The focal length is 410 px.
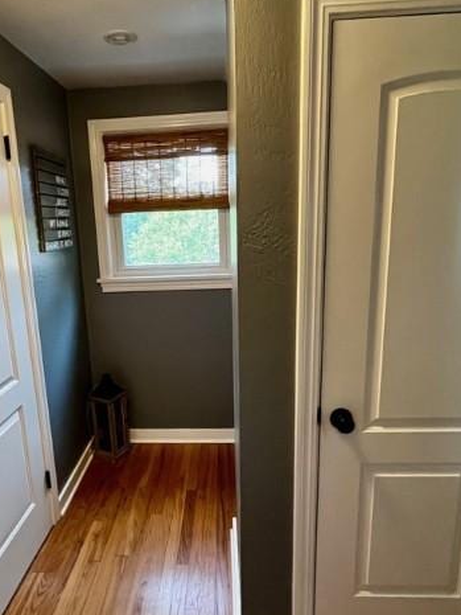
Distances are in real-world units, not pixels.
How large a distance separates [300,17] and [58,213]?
163 cm

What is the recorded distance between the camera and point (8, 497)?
161cm

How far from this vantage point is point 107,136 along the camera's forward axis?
2.48 metres

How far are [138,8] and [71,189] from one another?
1185 mm

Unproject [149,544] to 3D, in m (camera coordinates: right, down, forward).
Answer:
(-0.40, 1.15, 1.95)

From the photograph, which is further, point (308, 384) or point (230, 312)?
point (230, 312)

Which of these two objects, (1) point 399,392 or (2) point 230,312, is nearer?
(1) point 399,392

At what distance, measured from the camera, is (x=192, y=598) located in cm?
167

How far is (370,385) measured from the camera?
1281mm

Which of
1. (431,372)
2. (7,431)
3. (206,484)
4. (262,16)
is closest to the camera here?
(262,16)

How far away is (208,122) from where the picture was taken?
2.47 m

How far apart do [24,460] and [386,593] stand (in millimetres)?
1518

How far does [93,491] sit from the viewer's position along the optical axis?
2.32 metres

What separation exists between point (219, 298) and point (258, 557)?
61.9 inches

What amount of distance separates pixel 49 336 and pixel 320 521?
1557 mm

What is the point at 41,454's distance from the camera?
192cm

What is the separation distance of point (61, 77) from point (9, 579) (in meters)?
2.51

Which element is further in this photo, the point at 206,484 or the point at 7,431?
the point at 206,484

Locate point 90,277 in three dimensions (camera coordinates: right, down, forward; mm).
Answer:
(-944, -203, 2621)

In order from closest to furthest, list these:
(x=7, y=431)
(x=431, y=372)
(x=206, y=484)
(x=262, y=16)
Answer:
(x=262, y=16) < (x=431, y=372) < (x=7, y=431) < (x=206, y=484)

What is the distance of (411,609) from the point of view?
1.46 m

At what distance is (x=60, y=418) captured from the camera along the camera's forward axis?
2.20 m

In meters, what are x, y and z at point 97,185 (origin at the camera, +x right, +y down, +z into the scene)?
(-0.86, -0.78, 2.52)
